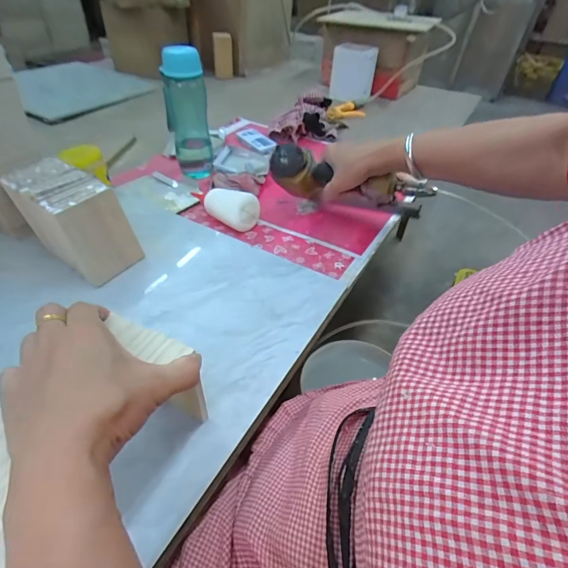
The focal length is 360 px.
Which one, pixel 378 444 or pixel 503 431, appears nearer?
pixel 503 431

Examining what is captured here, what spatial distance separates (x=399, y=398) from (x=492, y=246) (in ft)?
5.289

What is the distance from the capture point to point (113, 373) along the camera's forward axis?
0.227 meters

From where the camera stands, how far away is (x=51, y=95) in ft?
3.496

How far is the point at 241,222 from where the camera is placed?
61.4 centimetres

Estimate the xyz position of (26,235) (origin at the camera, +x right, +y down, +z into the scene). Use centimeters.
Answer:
(-39.1, -7.3, 55.4)

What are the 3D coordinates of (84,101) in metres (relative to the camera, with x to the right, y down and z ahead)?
(-0.587, -0.536, 1.084)

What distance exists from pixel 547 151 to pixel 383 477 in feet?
1.195

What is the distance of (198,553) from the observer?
31.7 cm

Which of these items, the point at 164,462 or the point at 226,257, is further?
the point at 226,257

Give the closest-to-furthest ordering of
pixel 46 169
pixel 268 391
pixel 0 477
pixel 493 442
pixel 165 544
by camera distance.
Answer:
pixel 493 442 → pixel 0 477 → pixel 165 544 → pixel 268 391 → pixel 46 169

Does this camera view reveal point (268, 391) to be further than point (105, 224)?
No

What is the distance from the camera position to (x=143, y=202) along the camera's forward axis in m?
0.668

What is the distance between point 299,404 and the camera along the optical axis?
0.456 metres

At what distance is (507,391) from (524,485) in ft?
0.155

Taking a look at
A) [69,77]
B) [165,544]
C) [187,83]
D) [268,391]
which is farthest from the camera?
[69,77]

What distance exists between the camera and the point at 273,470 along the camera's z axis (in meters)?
0.359

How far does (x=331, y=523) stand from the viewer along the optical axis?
0.275 metres

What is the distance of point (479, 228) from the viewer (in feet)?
4.939

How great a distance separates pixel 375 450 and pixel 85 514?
139 mm

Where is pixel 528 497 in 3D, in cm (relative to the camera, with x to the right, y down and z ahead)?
(8.0, 7.0, 11.7)

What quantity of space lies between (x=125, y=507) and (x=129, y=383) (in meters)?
0.160

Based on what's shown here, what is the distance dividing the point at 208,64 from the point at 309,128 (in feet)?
2.657
